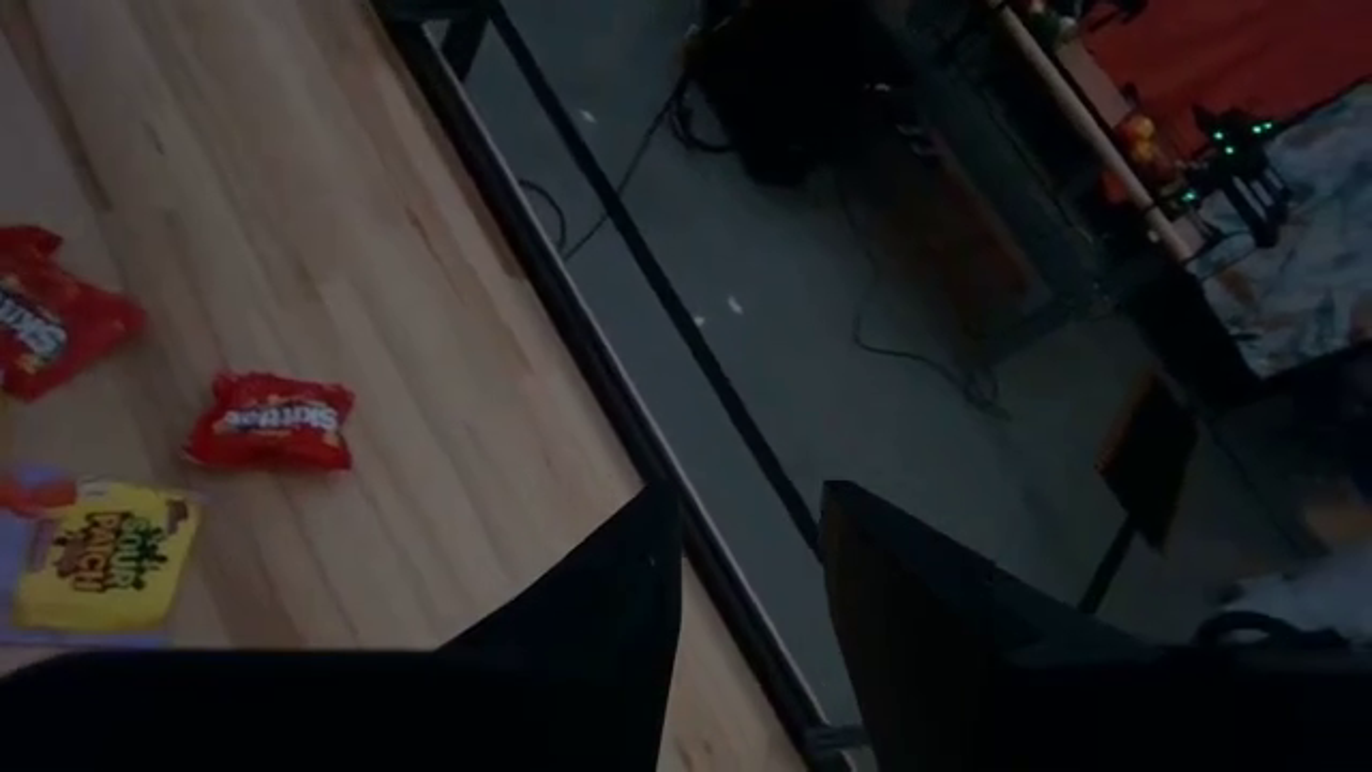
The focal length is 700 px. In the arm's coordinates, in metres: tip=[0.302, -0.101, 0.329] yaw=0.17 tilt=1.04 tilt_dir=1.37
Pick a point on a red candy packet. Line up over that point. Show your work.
Red candy packet: at (269, 427)
Where the gripper would land: (361, 734)
Offset right in the picture ≈ -0.087 m
Offset up in the picture ≈ 0.147 m
Picture right, in the arm's axes = (cos(yaw), sin(yaw)) = (cos(0.17), sin(0.17)) = (0.986, 0.169)
Picture up, in the arm's axes = (-sin(yaw), cos(yaw)) = (-0.169, 0.986)
Move = offset right * picture right + offset up * picture up = -0.087 * (0.986, 0.169) + 0.147 * (-0.169, 0.986) = (-0.111, 0.130) m
New position = tip + move = (0.302, -0.101) + (-0.111, 0.130) = (0.191, 0.029) m
Distance to move = sqrt((-0.111)^2 + 0.130^2) = 0.171 m
Already lined up (within 0.02 m)? 0.171 >= 0.02, so no
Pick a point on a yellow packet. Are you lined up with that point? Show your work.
Yellow packet: at (112, 543)
Where the gripper would land: (361, 734)
Offset right in the picture ≈ -0.132 m
Offset up in the picture ≈ 0.072 m
Picture right, in the arm's axes = (cos(yaw), sin(yaw)) = (cos(0.17), sin(0.17)) = (0.986, 0.169)
Picture up, in the arm's axes = (-sin(yaw), cos(yaw)) = (-0.169, 0.986)
Move = offset right * picture right + offset up * picture up = -0.132 * (0.986, 0.169) + 0.072 * (-0.169, 0.986) = (-0.142, 0.049) m
New position = tip + move = (0.302, -0.101) + (-0.142, 0.049) = (0.160, -0.052) m
Distance to move = sqrt((-0.142)^2 + 0.049^2) = 0.150 m
Lined up (within 0.02 m)? 0.150 >= 0.02, so no
